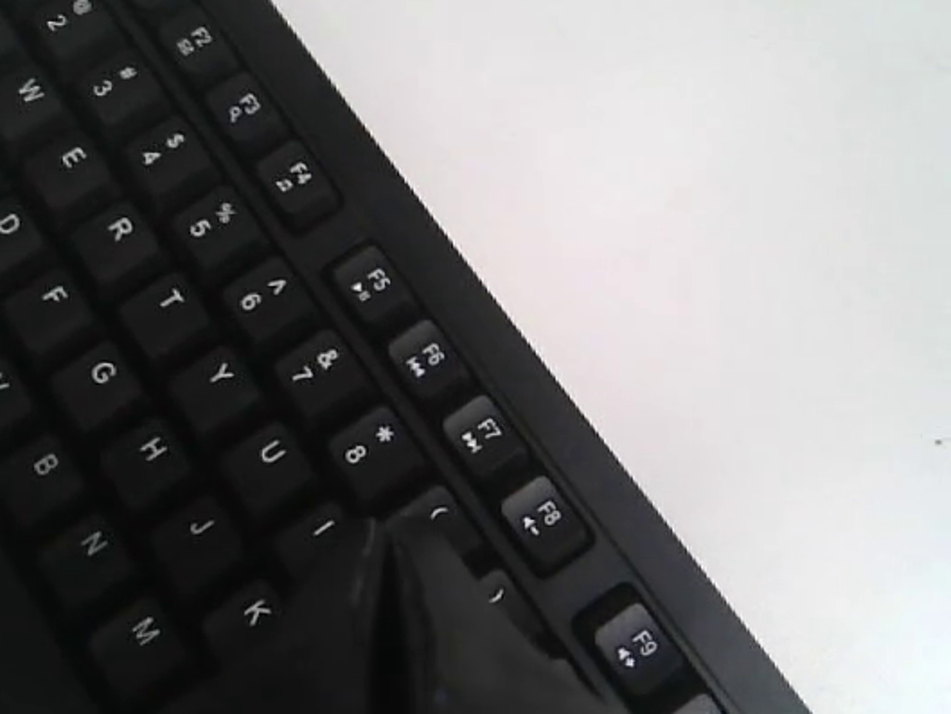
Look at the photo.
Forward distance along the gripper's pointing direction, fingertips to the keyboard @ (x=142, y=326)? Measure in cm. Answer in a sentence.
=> The along-axis distance from the fingertips to the keyboard @ (x=142, y=326) works out to 7.1 centimeters.
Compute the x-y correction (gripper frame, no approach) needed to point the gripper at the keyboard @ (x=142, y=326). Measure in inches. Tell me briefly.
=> It's 1.9 inches to the left and 0.8 inches up.
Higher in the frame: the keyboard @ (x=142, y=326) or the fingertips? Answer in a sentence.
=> The keyboard @ (x=142, y=326) is higher in the frame.
